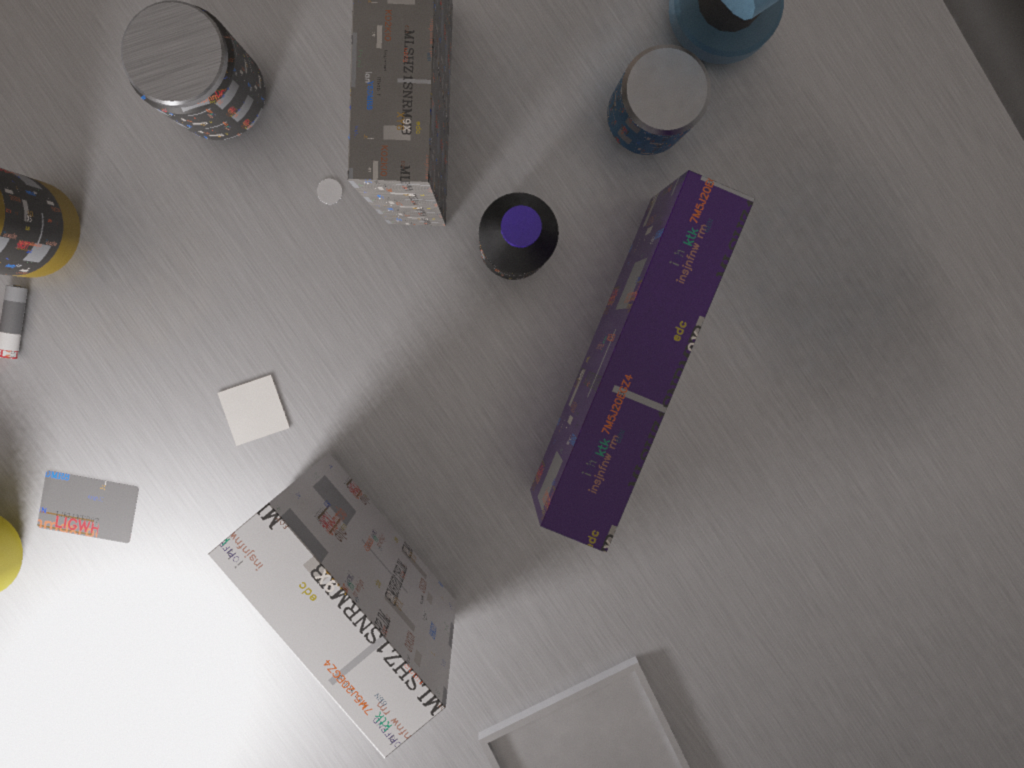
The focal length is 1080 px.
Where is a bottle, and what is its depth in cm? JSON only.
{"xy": [517, 235], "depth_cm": 80.2}
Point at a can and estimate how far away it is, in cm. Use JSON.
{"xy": [658, 99], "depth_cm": 88.1}
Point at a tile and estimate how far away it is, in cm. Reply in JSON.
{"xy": [253, 410], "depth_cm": 99.3}
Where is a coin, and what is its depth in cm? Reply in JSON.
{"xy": [329, 191], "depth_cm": 98.5}
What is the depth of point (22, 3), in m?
0.971
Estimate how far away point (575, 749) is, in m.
1.018
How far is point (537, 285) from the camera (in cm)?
99.7
